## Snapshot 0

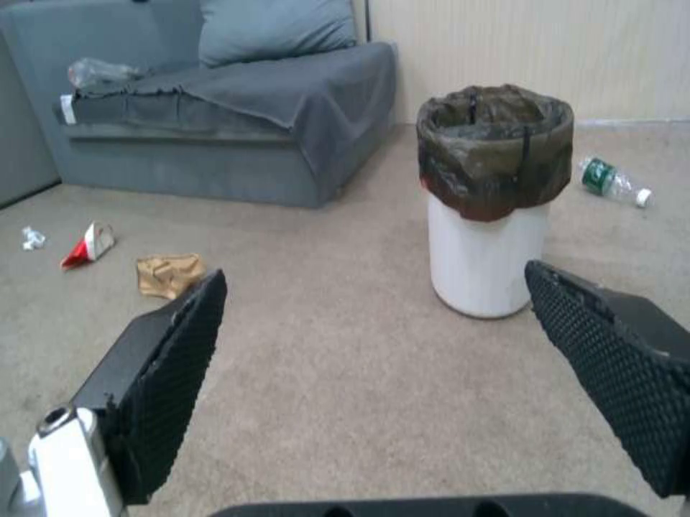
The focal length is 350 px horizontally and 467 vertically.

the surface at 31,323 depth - 794 millimeters.
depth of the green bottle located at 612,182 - 912 millimeters.
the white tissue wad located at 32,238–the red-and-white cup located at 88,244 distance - 343 millimeters.
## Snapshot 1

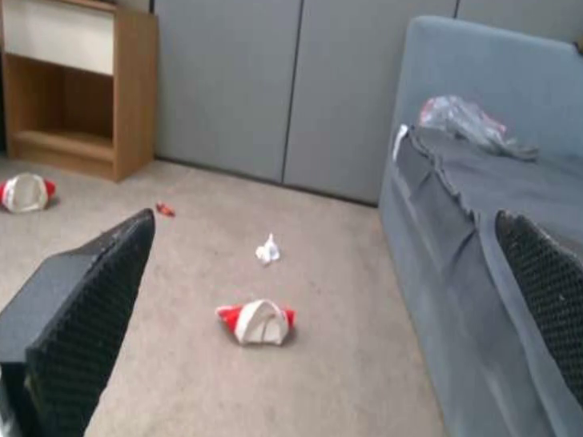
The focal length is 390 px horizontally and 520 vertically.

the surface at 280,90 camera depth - 1488 millimeters.
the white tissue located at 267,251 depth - 1040 millimeters.
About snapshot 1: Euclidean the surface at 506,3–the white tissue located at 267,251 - 1032 millimeters.
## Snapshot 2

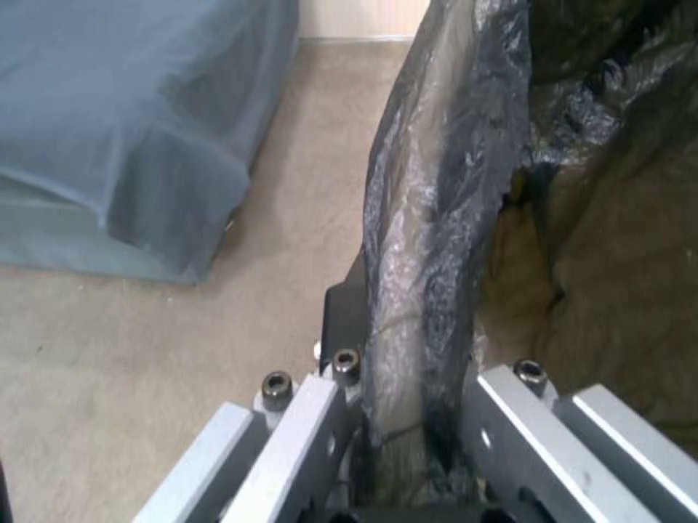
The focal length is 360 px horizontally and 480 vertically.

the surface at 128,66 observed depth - 457 millimeters.
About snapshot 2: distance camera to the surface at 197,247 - 549 millimeters.
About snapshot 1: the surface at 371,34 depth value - 1389 millimeters.
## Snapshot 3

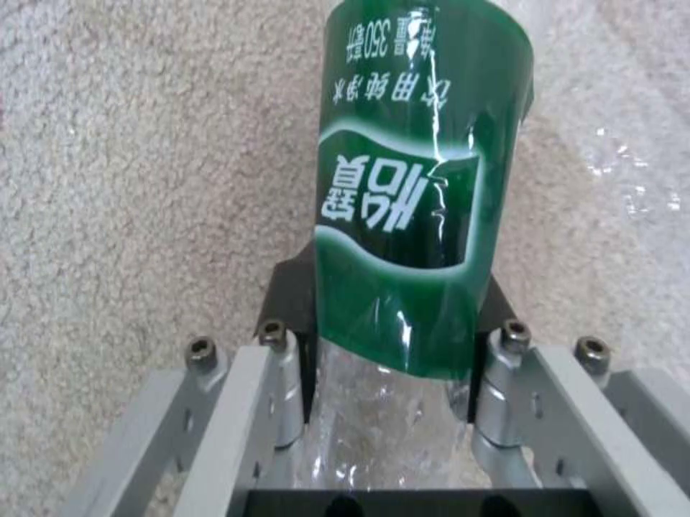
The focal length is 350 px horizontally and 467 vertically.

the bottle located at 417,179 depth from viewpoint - 83 millimeters.
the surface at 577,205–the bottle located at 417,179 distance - 113 millimeters.
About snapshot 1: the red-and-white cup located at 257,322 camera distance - 736 millimeters.
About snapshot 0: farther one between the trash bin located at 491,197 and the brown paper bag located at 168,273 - The brown paper bag.
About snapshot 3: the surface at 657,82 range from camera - 162 millimeters.
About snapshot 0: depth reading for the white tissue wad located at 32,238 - 1168 millimeters.
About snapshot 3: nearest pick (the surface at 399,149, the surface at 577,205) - The surface at 399,149.
